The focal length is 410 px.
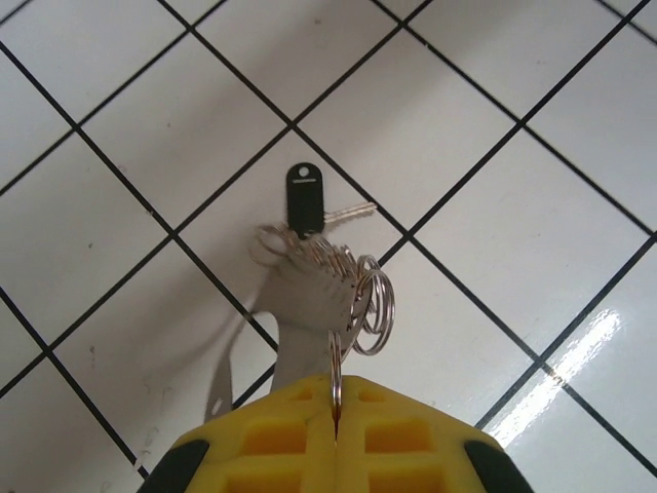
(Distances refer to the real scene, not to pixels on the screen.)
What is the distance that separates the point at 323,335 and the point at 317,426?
0.523 ft

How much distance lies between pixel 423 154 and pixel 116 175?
192mm

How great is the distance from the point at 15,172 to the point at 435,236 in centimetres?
26.8

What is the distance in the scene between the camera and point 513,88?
252 mm

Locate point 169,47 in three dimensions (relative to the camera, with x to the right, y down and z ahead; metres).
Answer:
(-0.105, -0.134, 0.269)

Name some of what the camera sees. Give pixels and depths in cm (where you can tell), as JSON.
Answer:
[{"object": "keyring", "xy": [308, 298]}, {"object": "keys", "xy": [305, 201], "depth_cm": 24.4}]

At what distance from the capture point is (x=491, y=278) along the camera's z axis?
9.14 inches

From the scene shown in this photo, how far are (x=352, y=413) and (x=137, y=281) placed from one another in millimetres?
207

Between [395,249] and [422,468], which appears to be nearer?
[422,468]

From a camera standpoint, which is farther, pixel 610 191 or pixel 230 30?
pixel 230 30

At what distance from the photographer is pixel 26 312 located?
242 millimetres

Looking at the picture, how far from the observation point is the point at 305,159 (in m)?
0.250

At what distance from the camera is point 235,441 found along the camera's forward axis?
0.064m

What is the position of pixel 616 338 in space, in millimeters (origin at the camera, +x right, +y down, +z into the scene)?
(161, 50, 223)

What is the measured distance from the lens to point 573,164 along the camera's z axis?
9.52 inches

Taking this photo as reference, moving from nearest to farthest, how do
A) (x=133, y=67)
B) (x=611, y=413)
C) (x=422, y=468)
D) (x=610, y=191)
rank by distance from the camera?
1. (x=422, y=468)
2. (x=611, y=413)
3. (x=610, y=191)
4. (x=133, y=67)

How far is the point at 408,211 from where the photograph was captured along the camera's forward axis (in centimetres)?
24.2

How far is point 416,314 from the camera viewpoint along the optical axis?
0.757 ft
